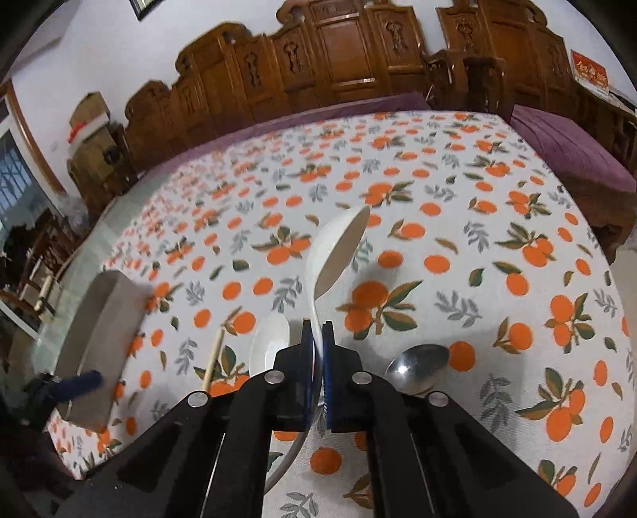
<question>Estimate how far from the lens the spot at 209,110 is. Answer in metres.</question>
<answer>1.097 m.</answer>
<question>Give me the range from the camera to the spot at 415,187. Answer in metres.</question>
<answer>0.246 m.</answer>
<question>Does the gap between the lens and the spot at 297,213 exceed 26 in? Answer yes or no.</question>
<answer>No.</answer>
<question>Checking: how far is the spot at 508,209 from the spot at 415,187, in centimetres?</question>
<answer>10.8 cm.</answer>
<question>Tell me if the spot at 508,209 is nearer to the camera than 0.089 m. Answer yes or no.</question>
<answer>No.</answer>
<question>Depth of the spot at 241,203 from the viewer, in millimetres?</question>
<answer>330 mm.</answer>
